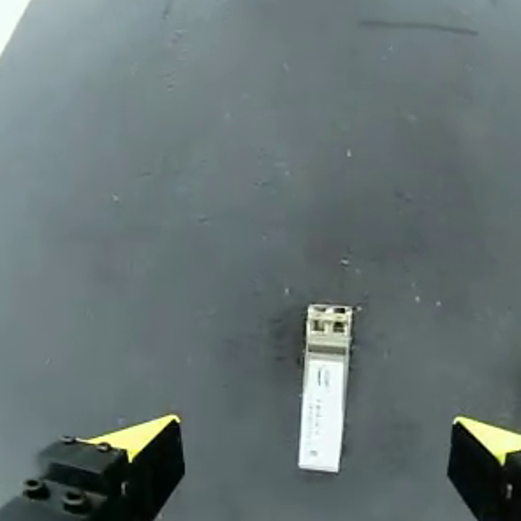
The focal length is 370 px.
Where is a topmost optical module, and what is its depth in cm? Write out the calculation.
Location: (322, 386)
Edges: (303, 386), (345, 389)
Size in pixels = sqrt((345 - 303)**2 + (389 - 386)**2) = 42 px
Real size ~ 1.4 cm
Depth = focal length * real size / size in pixels = 370 * 1.4 / 42 = 12.3 cm
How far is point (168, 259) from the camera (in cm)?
13.5
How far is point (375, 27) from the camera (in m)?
0.129
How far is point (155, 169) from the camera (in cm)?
13.8
